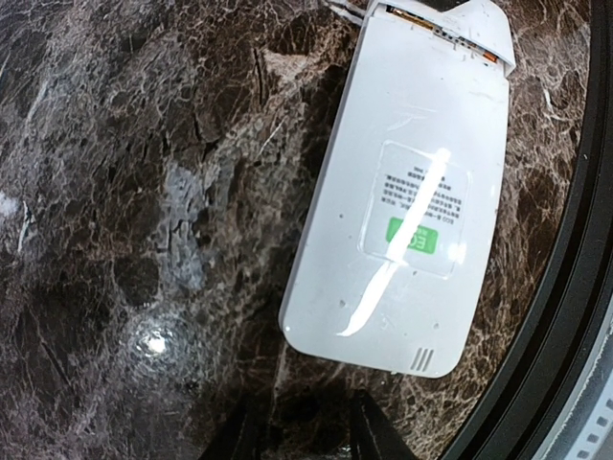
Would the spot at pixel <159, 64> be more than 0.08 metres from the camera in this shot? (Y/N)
Y
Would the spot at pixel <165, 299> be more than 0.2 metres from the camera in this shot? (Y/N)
N
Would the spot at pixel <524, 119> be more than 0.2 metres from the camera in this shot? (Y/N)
N
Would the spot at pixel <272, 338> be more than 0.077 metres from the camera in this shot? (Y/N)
Y
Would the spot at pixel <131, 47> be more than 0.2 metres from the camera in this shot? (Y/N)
N
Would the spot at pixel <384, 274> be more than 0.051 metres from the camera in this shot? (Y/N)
Y
